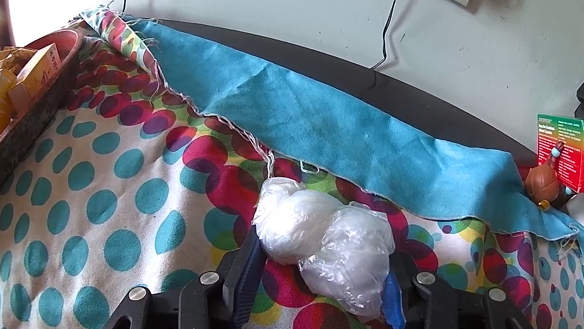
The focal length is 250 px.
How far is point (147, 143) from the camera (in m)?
0.136
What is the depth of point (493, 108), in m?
0.247
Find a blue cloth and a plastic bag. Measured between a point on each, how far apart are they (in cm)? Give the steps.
Blue cloth: at (305, 120), depth ≈ 17.8 cm
Plastic bag: at (340, 246), depth ≈ 9.4 cm
Gap in the image plane ≈ 6.5 cm
Depth gap = 17.8 - 9.4 = 8.4 cm
Total distance = √(gap in the image plane² + depth gap²) = √(6.5² + 8.4²) = 10.6 cm
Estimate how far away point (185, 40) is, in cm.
21.4
